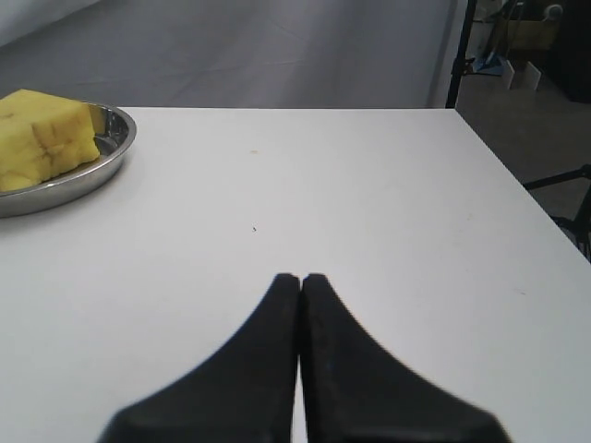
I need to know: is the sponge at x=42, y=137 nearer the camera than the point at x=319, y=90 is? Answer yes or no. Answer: yes
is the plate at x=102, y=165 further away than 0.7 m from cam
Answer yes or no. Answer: no
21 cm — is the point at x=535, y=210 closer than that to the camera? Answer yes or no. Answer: no
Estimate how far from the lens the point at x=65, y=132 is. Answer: Around 47.1 cm.
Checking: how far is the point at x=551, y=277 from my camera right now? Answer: 38.9 cm or so.
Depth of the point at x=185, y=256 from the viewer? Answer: It's roughly 39.5 cm from the lens.
